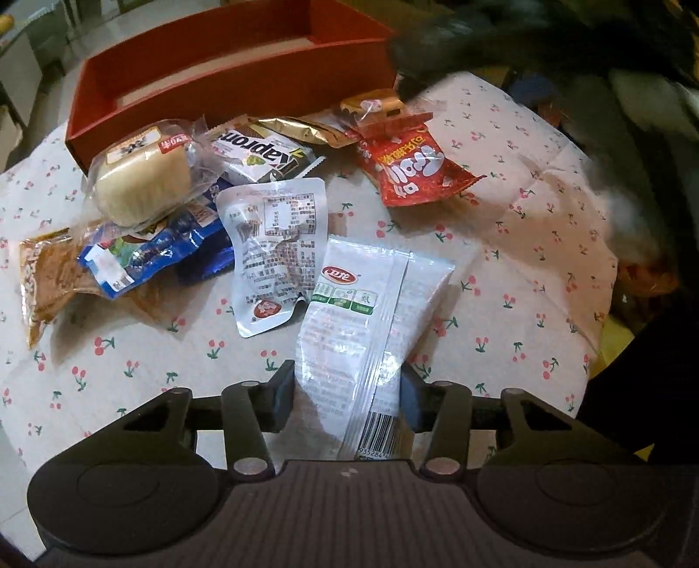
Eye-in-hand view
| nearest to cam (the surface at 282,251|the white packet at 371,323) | The white packet at 371,323. |
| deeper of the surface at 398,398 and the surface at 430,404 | The surface at 398,398. |
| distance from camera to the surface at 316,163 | 20.4 centimetres. |
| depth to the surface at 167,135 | 15.5 centimetres. |
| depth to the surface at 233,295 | 17.5 centimetres. |
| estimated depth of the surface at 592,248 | 21.6 centimetres. |
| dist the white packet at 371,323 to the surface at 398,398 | 3.5 centimetres. |
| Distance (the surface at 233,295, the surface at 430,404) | 12.3 centimetres. |
